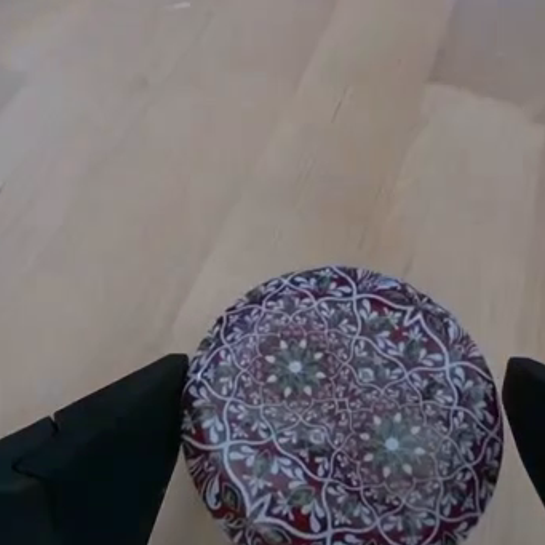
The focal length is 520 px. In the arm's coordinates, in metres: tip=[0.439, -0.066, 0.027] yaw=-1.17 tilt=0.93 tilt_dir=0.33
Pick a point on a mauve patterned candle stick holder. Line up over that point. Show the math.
Mauve patterned candle stick holder: pixel (339, 435)
Going straight down, the gripper lands at: (345, 378)
Gap right in the picture ≈ -0.003 m
Gap up in the picture ≈ -0.014 m
Picture right, in the arm's axes = (cos(yaw), sin(yaw)) = (cos(-1.17), sin(-1.17)) = (0.390, -0.921)
Picture up, in the arm's axes = (-sin(yaw), cos(yaw)) = (0.921, 0.390)
Move = gap right × picture right + gap up × picture up = -0.003 × (0.390, -0.921) + (-0.014) × (0.921, 0.390) = (-0.014, -0.003) m
Goal = tip + move = (0.439, -0.066) + (-0.014, -0.003) = (0.425, -0.069) m
Distance to move = √((-0.014)² + (-0.003)²) = 0.014 m
Already lined up (within 0.02 m)? 0.014 < 0.02, so yes
